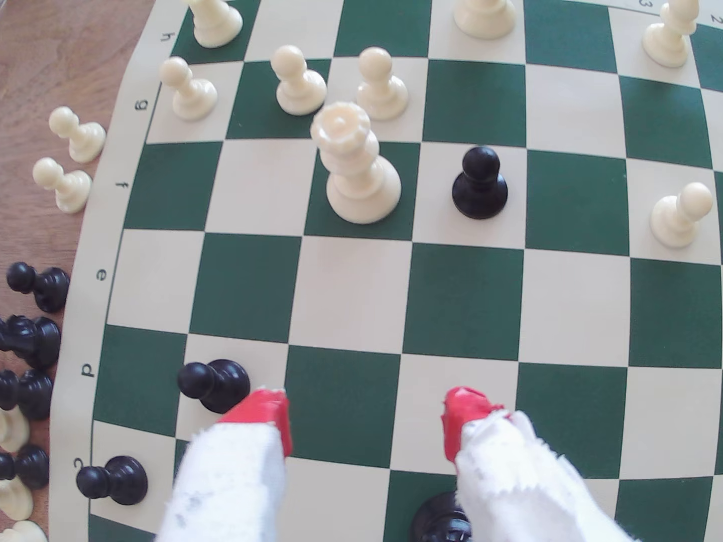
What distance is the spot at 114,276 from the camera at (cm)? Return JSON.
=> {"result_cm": 21.6}
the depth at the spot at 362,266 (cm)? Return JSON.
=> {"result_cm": 20.3}
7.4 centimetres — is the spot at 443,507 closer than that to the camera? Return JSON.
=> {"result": false}
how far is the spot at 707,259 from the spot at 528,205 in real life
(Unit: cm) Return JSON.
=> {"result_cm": 6.8}
